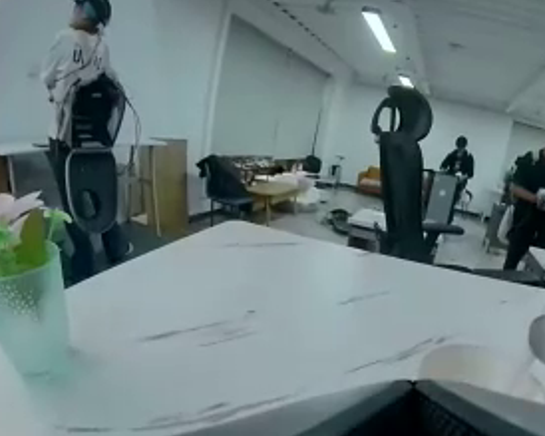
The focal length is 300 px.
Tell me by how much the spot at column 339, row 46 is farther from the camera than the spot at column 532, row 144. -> 1.22 meters
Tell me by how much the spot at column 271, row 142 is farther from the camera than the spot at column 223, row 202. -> 1.45 meters
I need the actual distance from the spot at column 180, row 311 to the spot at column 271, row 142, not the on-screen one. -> 4.69 meters
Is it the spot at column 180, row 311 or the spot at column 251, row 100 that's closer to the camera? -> the spot at column 180, row 311
